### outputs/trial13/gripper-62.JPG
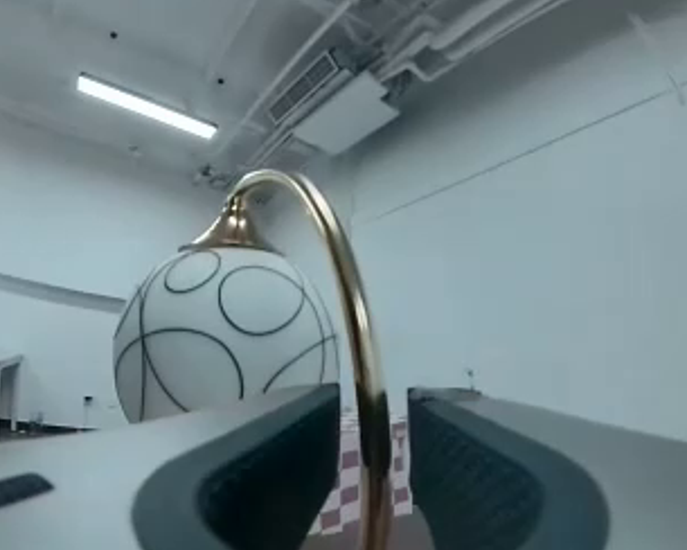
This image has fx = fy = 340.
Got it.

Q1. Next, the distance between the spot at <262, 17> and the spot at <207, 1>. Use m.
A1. approx. 0.44 metres

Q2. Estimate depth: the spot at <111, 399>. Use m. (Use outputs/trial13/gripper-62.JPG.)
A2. approx. 3.15 metres

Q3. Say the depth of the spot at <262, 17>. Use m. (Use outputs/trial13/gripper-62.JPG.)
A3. approx. 2.16 metres

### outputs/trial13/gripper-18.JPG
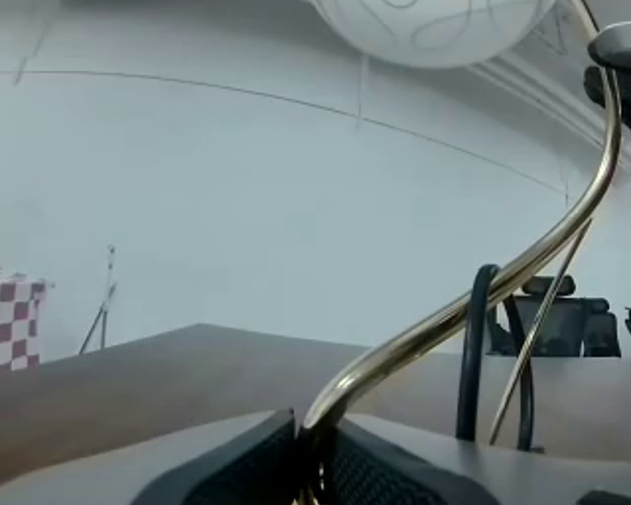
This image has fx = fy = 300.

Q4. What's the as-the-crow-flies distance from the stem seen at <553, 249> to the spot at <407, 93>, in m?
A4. approx. 2.49 metres

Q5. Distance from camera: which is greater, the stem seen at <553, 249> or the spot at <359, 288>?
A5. the spot at <359, 288>

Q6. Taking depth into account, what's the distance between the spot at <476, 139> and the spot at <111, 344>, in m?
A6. approx. 3.11 metres

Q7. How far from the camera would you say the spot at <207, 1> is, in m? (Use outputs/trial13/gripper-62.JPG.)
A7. approx. 1.97 metres

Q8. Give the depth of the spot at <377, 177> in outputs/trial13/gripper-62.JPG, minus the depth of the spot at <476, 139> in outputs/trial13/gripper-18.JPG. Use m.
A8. 0.53 metres

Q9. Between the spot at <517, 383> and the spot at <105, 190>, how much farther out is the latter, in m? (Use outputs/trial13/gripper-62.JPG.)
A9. approx. 1.58 metres

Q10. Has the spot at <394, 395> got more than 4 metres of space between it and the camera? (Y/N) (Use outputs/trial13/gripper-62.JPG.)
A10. N

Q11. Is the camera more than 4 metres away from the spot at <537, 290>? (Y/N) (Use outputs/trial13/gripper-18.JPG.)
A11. N

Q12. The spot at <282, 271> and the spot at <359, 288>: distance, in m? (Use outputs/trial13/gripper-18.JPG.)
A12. approx. 0.52 metres

